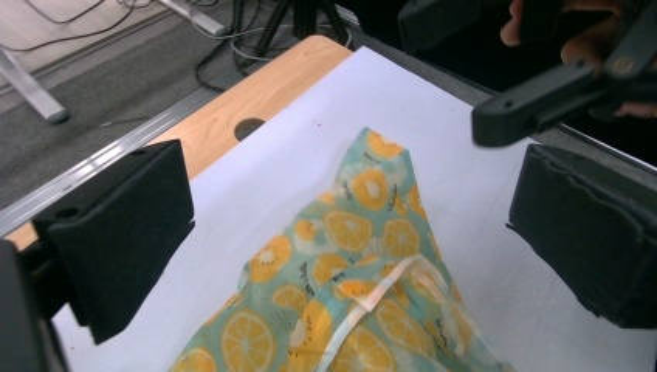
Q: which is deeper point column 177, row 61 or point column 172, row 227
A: point column 177, row 61
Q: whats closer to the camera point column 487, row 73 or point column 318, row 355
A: point column 318, row 355
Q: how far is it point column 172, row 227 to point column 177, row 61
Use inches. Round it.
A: 62 inches
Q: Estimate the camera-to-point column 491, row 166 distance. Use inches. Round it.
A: 18 inches
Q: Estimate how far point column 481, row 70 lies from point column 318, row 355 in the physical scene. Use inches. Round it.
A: 51 inches
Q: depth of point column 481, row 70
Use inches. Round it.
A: 49 inches
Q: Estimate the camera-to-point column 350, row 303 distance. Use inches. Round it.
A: 9 inches
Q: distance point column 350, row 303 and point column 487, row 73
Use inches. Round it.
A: 50 inches
